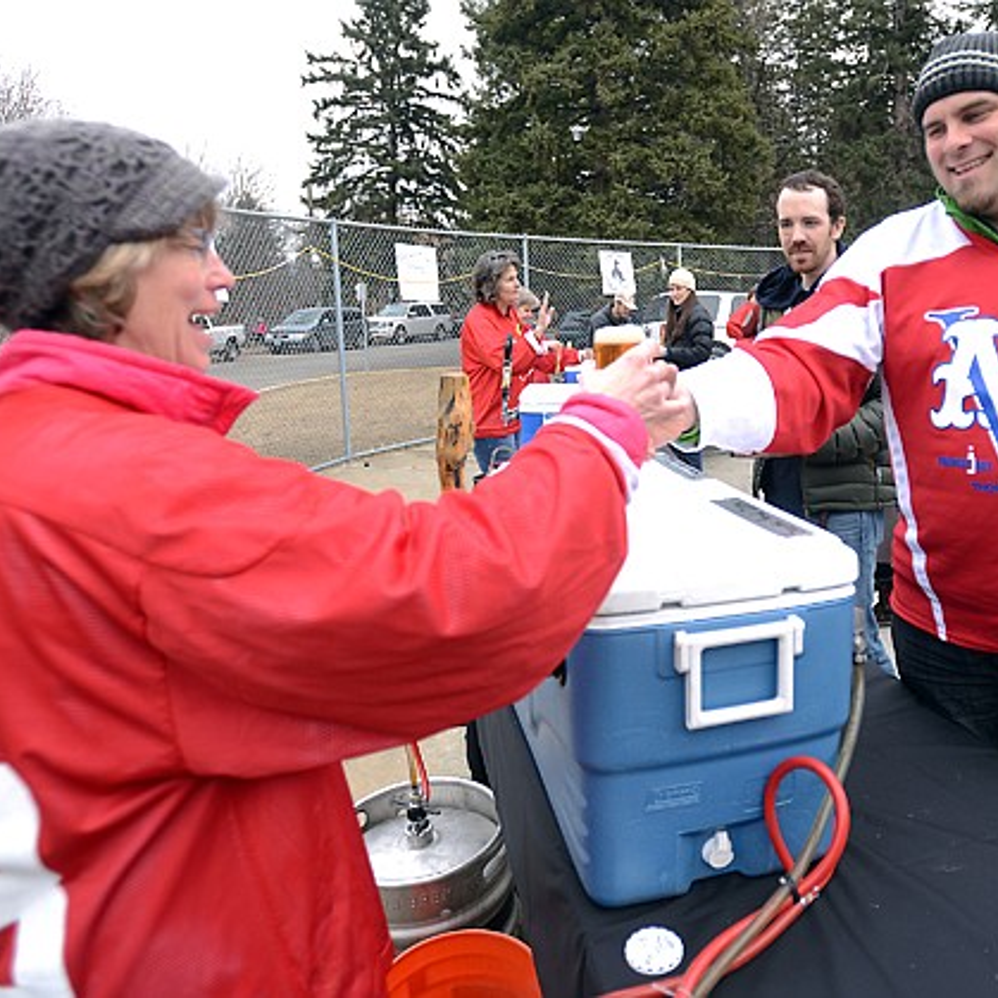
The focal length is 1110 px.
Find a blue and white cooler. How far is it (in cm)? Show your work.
Location: (696, 694)
Edge pixels: (625, 903), (763, 503)
Apparent size = sqrt((763 - 625)^2 + (903 - 503)^2) = 423 px
True size ≈ 53.0 cm
Distance from the camera = focal length * true size / apparent size = 1110 * 53.0 / 423 = 139.1 cm
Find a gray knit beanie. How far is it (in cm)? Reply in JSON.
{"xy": [46, 210], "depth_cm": 103.3}
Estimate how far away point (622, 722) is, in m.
1.345
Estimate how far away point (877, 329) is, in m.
1.828
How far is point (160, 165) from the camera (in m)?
1.093
